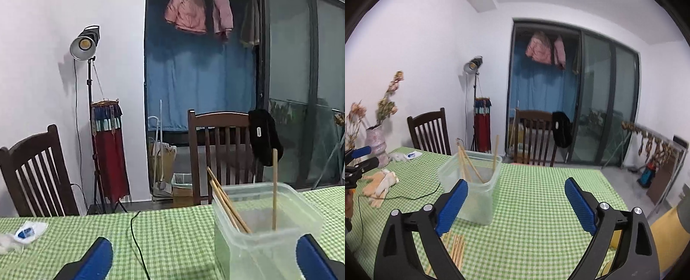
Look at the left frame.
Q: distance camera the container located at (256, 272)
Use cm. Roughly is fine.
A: I'd say 27 centimetres.
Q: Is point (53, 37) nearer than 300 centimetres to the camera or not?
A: yep
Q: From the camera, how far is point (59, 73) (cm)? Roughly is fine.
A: Approximately 146 centimetres.
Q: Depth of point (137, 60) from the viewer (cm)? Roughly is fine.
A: I'd say 178 centimetres.
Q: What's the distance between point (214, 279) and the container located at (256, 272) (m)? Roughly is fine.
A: Around 0.14 metres, point to point.
